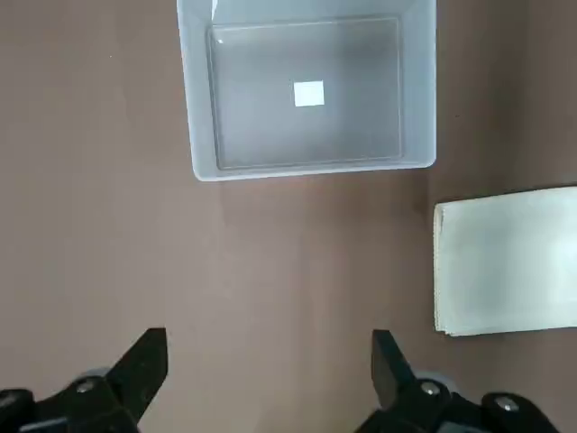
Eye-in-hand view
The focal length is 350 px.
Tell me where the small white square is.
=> The small white square is in the plastic container, around the middle of its base.
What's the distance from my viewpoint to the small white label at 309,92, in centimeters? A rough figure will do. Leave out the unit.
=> 54
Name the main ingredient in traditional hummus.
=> Chickpeas
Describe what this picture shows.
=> A pale, see-through plastic container with a small white square in it and a folded whitish cloth or paper-like item lie on a brown surface, with two black gripper fingers at the bottom edge.
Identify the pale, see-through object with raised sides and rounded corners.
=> It is an open plastic container.
